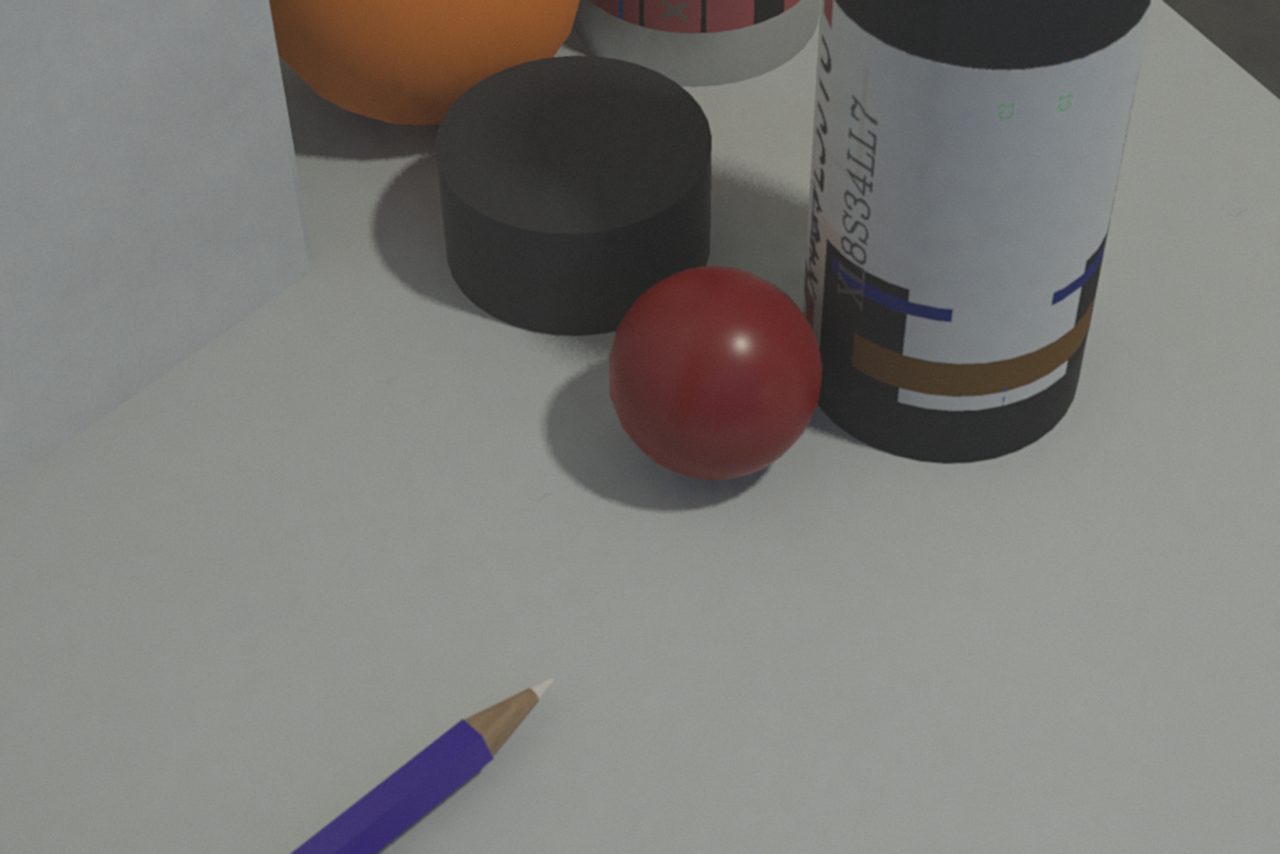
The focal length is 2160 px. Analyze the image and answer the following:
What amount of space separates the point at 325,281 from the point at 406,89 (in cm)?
4.4

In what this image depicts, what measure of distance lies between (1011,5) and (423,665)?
0.498 feet

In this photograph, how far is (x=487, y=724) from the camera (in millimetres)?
364

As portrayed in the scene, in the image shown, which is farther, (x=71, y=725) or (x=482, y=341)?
(x=482, y=341)

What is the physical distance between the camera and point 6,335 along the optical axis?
394 mm

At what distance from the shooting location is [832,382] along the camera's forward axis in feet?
1.361

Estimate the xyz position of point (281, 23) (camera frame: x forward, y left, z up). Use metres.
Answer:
(0.453, 0.075, 0.085)

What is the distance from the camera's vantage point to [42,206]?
0.385m

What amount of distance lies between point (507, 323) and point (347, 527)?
0.061 meters

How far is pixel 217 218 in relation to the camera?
1.386ft

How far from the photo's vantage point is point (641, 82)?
45.0 cm

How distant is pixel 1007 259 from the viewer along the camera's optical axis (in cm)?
37.5

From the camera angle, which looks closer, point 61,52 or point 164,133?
point 61,52

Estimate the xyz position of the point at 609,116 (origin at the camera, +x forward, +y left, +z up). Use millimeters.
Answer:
(442, 6, 64)

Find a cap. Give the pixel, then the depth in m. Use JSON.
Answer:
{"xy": [573, 191], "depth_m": 0.427}

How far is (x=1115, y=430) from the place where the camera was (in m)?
0.419

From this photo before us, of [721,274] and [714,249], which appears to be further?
[714,249]

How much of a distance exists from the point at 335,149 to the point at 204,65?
82 mm
